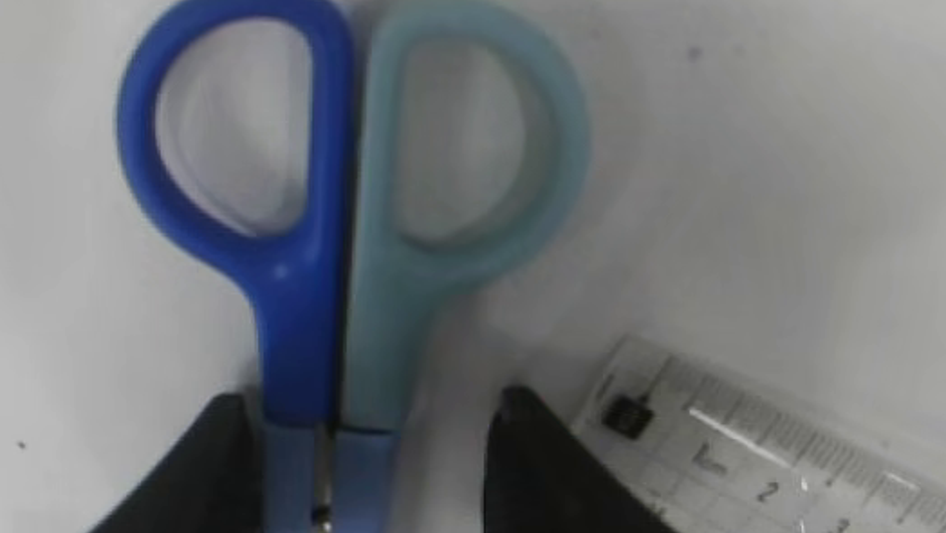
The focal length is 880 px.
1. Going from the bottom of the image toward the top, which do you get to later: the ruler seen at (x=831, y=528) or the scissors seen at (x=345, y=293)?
The scissors
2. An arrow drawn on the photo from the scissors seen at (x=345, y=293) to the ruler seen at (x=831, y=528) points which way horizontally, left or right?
Right
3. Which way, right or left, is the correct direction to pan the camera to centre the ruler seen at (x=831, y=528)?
Right
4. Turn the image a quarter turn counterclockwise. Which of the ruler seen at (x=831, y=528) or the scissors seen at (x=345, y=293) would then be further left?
The scissors
